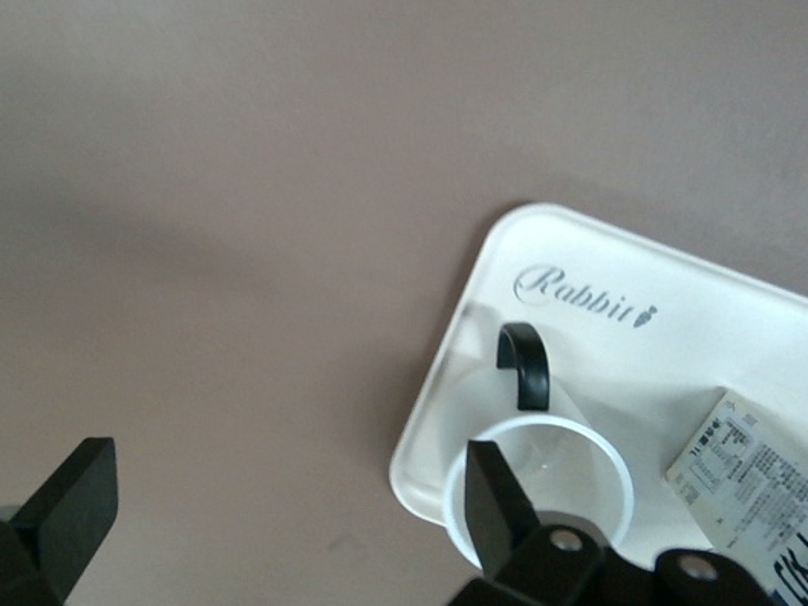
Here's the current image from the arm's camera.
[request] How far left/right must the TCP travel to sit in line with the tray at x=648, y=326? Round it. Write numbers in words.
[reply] eight inches to the right
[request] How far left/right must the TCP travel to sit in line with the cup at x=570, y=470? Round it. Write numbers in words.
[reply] six inches to the right
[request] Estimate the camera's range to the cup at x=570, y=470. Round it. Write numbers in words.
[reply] fifteen inches
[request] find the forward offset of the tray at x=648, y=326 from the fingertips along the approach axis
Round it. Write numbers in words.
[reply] eight inches
